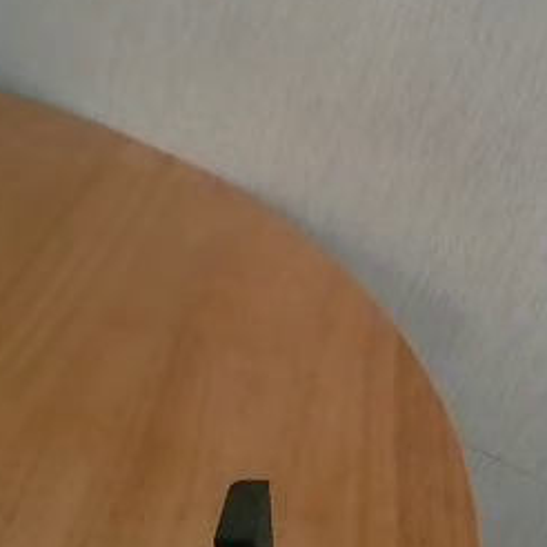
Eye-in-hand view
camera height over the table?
25.2 centimeters.
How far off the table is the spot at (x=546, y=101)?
12.9 centimeters.
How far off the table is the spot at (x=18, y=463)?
0.0 centimeters.
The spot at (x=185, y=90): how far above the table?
4.6 centimeters.
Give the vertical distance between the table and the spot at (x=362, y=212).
1.6 centimeters.
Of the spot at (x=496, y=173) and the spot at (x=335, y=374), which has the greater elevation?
The spot at (x=496, y=173).
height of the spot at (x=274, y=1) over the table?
12.2 centimeters.
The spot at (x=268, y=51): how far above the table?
9.2 centimeters.
